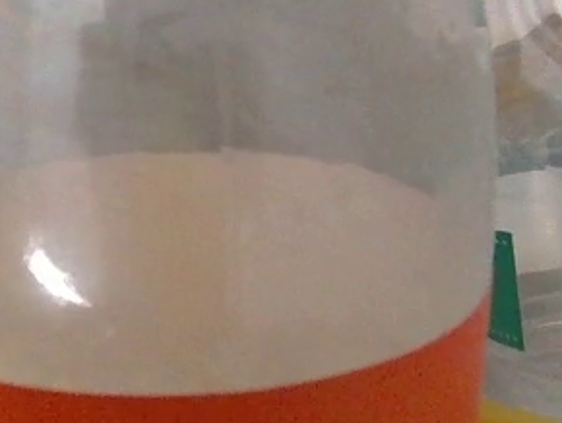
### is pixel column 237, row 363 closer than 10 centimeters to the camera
yes

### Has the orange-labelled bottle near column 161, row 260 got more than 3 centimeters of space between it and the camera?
yes

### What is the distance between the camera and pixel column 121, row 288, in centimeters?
Depth: 5.3 centimeters.

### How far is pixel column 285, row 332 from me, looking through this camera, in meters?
Close to 0.054 meters.

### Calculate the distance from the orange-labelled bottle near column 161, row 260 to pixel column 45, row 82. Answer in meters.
I'd say 0.018 meters.

